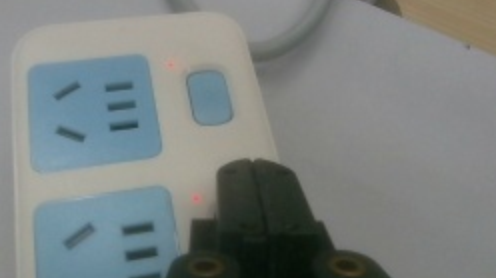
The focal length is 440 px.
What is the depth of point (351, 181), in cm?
15.3
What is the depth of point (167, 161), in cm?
11.7
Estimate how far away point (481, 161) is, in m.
0.161
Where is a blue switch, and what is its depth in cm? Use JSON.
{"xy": [207, 83], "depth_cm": 12.8}
